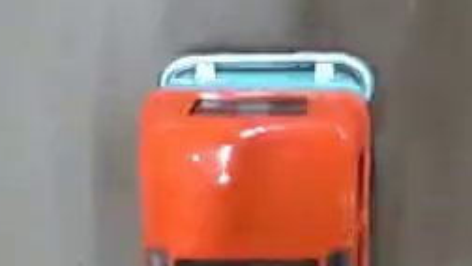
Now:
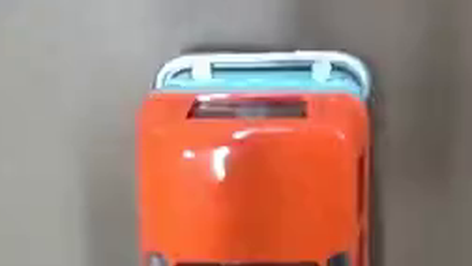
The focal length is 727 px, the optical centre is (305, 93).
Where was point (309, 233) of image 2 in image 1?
moved
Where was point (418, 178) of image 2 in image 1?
out of view
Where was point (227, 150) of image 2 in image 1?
moved
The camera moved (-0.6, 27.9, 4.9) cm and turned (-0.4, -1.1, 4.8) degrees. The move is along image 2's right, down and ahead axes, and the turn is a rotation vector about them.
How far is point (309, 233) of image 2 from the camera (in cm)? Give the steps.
In image 1: it moved, so can't triangulate
Depth by eye ≈ 13.0 cm
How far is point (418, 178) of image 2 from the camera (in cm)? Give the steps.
In image 1: out of view, so can't triangulate
Depth by eye ≈ 18.3 cm
